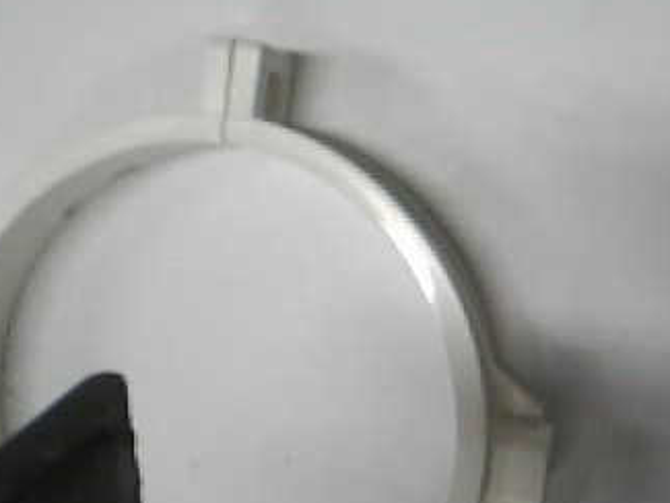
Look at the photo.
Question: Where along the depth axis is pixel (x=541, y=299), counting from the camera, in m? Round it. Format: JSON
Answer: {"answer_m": 0.20}

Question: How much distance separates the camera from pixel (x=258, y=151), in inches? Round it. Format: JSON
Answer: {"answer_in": 8}

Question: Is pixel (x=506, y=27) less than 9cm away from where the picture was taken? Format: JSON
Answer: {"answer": false}

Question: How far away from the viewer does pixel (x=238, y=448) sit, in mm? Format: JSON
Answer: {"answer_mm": 224}

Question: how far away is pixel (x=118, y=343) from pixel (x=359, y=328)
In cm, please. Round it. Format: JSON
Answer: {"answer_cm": 5}

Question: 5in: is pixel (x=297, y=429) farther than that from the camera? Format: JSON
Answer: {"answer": true}

